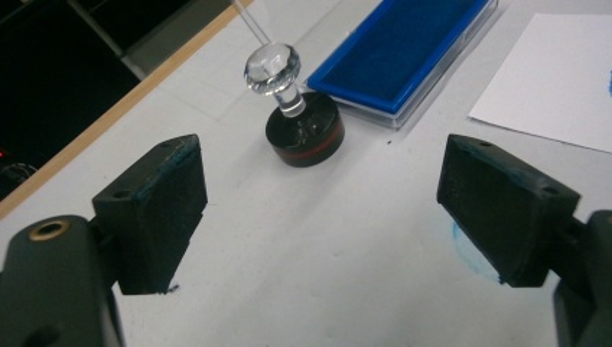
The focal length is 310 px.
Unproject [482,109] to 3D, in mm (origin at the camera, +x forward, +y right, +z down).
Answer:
(188, 108, -39)

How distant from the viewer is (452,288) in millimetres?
141

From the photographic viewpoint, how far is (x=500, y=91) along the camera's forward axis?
0.19 meters

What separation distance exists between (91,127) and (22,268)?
18.14 inches

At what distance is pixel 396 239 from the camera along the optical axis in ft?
0.54

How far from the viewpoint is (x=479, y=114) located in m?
0.19

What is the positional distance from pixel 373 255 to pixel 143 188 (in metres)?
0.12

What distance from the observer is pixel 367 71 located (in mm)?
229

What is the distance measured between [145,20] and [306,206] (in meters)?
1.66

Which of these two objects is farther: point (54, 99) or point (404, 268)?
point (54, 99)

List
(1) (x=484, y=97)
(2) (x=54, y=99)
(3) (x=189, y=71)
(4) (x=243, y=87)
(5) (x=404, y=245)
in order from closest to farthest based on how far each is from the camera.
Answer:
1. (5) (x=404, y=245)
2. (1) (x=484, y=97)
3. (4) (x=243, y=87)
4. (3) (x=189, y=71)
5. (2) (x=54, y=99)

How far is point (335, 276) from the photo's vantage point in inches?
6.44

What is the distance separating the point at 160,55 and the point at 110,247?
1763 millimetres

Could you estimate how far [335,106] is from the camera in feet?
0.69

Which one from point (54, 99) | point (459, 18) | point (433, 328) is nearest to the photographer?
point (433, 328)

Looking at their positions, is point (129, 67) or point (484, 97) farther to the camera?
point (129, 67)

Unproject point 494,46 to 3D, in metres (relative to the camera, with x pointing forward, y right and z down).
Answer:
(0.215, 0.131, -0.087)

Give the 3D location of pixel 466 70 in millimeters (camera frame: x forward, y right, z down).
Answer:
(212, 110, -70)

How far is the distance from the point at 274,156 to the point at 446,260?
135 mm

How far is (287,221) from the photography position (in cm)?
19.5

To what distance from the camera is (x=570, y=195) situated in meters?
0.07

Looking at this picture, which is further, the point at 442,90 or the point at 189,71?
the point at 189,71

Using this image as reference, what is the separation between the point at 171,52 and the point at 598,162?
177.8cm
